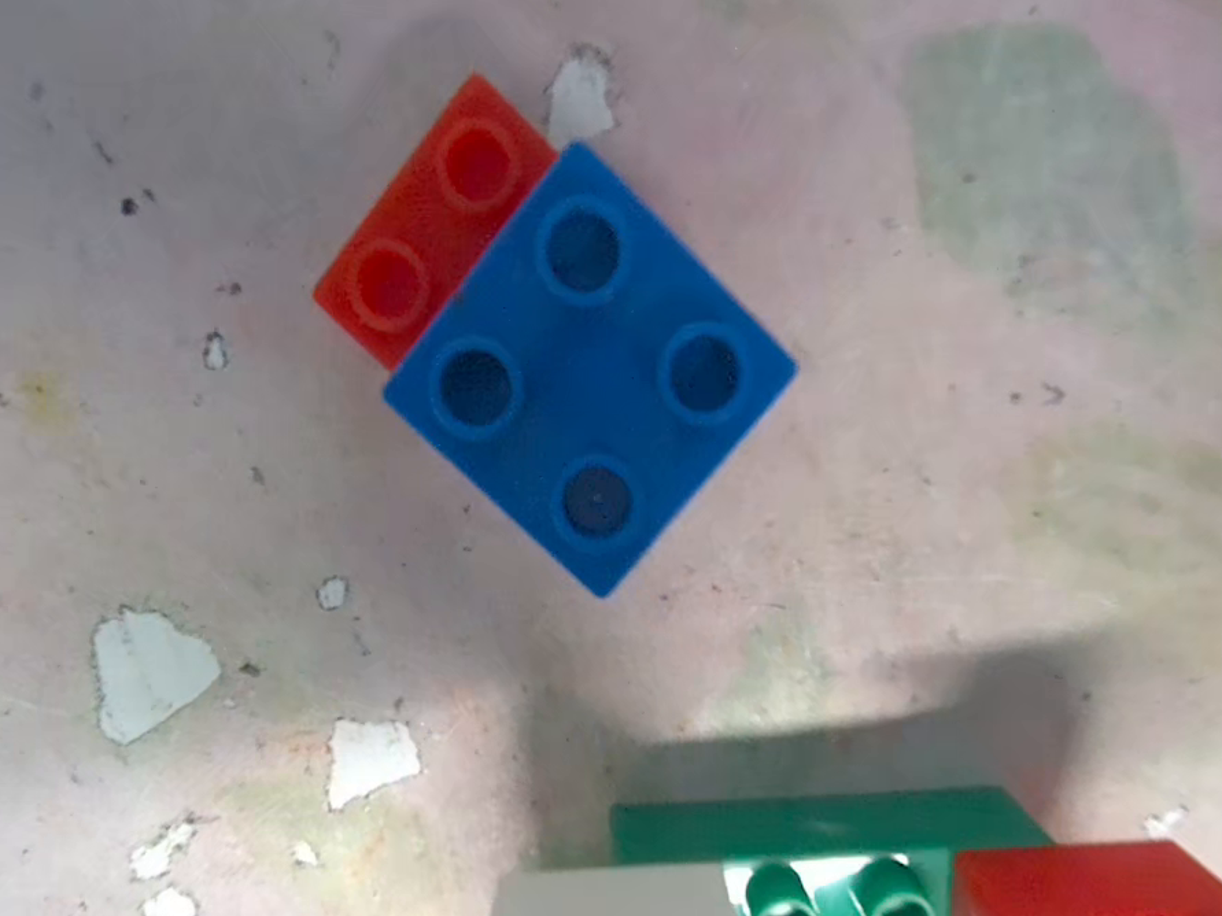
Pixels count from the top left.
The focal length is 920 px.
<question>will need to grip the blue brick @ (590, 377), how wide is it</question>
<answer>About 3.1cm.</answer>
